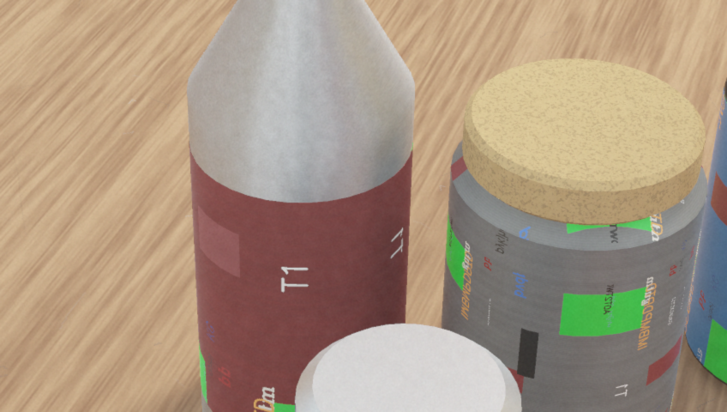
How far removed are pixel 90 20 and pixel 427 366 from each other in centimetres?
44.4

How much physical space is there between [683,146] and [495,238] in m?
0.059

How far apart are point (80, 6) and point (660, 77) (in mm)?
276

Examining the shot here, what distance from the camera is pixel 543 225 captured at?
18.71 inches

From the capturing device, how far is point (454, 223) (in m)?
0.502

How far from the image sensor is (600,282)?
47.9 centimetres

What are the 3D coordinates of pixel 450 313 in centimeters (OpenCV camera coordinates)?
(2.7, 3.3, 52.0)

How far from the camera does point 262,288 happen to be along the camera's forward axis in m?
0.511

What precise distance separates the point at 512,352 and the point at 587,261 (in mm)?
43

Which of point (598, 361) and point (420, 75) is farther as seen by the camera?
point (420, 75)

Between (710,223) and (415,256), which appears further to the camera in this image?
(415,256)

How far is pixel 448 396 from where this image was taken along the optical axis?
15.39 inches

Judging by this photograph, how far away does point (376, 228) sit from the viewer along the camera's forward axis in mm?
507

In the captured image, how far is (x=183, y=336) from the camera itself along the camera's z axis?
613mm

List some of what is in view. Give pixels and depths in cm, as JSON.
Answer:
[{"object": "jar", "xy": [576, 233], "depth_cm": 47.3}]

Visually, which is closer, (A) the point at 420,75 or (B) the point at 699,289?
(B) the point at 699,289

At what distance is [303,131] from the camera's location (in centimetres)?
47.9

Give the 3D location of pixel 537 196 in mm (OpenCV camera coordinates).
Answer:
(48, -3, 470)
